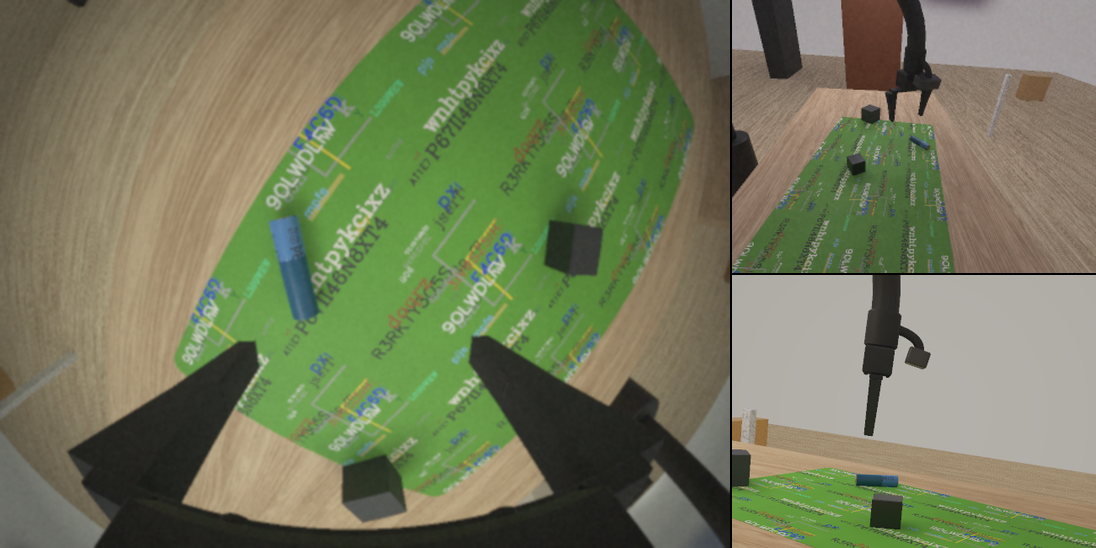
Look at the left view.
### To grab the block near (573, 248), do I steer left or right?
right

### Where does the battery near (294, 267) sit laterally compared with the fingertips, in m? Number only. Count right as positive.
-0.041

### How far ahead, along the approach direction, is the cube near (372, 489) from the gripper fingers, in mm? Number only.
58

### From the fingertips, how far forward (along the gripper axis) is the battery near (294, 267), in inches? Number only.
2.7

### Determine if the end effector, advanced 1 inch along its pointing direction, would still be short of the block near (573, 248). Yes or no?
yes

